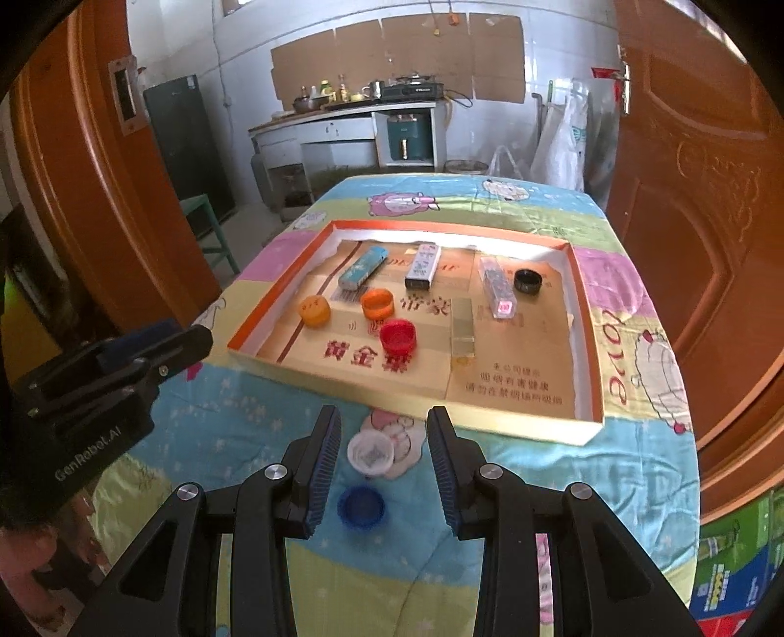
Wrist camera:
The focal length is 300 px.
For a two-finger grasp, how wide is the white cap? About 3.1 centimeters across.
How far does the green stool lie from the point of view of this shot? Roughly 120.4 centimeters.
